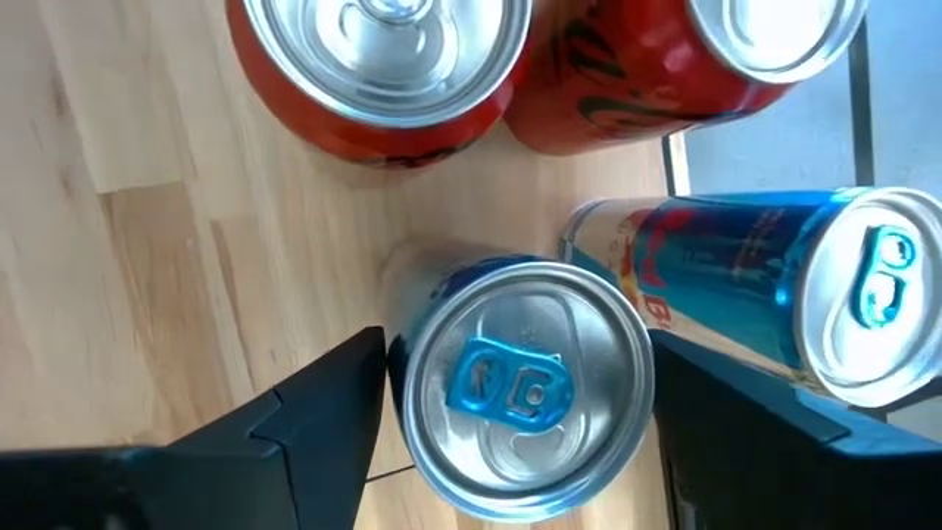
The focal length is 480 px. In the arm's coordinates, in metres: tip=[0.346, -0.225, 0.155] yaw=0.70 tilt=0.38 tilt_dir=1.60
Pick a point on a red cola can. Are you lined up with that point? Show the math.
Red cola can: pixel (649, 68)
Spot straight below the gripper: (525, 347)
Offset right in the image ~ 0.035 m
Offset up in the image ~ 0.068 m
Image right, in the arm's axes = (cos(yaw), sin(yaw)) = (cos(0.70), sin(0.70)) = (0.765, 0.644)
Image up, in the arm's axes = (-sin(yaw), cos(yaw)) = (-0.644, 0.765)
Move = offset right * image right + offset up * image up = 0.035 * (0.765, 0.644) + 0.068 * (-0.644, 0.765) = (-0.017, 0.075) m
New position = tip + move = (0.346, -0.225) + (-0.017, 0.075) = (0.329, -0.150) m
Length of the move = sqrt((-0.017)**2 + 0.075**2) = 0.077 m
Lined up (within 0.02 m)? 0.077 >= 0.02, so no
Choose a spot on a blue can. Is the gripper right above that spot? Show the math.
Blue can: pixel (789, 277)
Spot straight below the gripper: (525, 347)
Offset right in the image ~ 0.058 m
Offset up in the image ~ 0.016 m
Image right, in the arm's axes = (cos(yaw), sin(yaw)) = (cos(0.70), sin(0.70)) = (0.765, 0.644)
Image up, in the arm's axes = (-sin(yaw), cos(yaw)) = (-0.644, 0.765)
Move = offset right * image right + offset up * image up = 0.058 * (0.765, 0.644) + 0.016 * (-0.644, 0.765) = (0.034, 0.050) m
New position = tip + move = (0.346, -0.225) + (0.034, 0.050) = (0.380, -0.175) m
Length of the move = sqrt(0.034**2 + 0.050**2) = 0.060 m
Lined up (within 0.02 m)? 0.060 >= 0.02, so no
